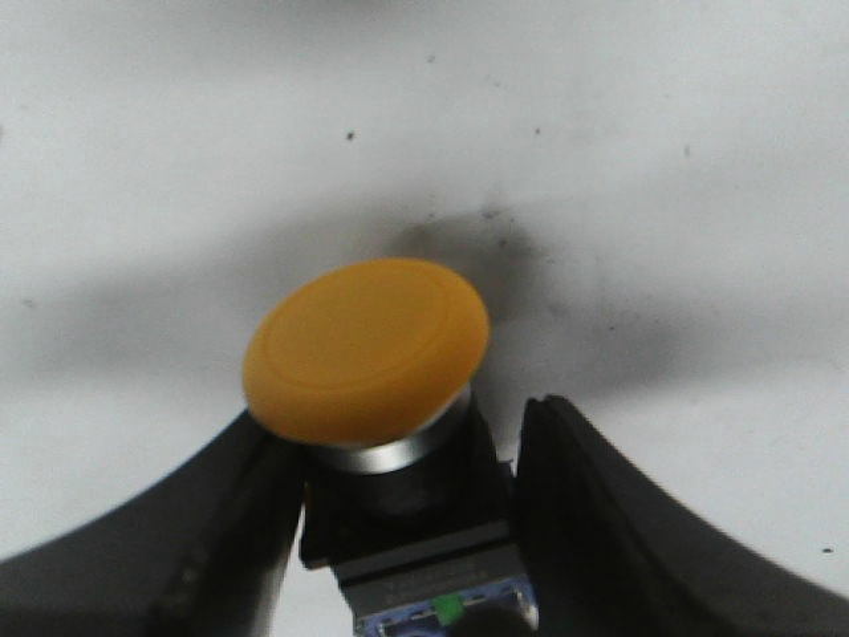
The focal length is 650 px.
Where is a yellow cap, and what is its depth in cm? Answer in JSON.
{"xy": [361, 357], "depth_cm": 9.4}
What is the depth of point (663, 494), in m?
0.087
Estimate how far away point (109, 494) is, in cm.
14.2
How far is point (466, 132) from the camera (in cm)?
11.6
